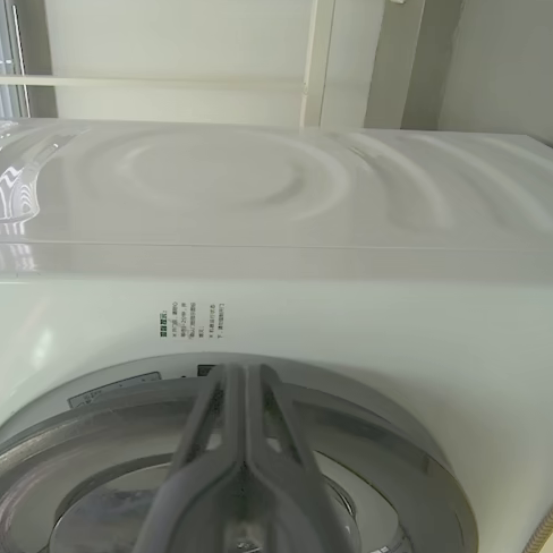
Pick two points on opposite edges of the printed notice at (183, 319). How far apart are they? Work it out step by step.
Actual size ≈ 4.5 cm
Edges: (159, 319), (224, 321)
Size in pixels = sqrt((224 - 159)^2 + (321 - 319)^2) = 65 px
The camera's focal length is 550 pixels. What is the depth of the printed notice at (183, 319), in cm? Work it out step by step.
Distance from the camera = focal length * actual size / size in pixels = 550 * 4.5 / 65 = 38.1 cm
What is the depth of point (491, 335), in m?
0.39
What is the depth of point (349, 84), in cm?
107.5
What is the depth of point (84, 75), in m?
1.05
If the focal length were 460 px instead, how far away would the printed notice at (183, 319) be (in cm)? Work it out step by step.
Distance from the camera = focal length * actual size / size in pixels = 460 * 4.5 / 65 = 31.8 cm
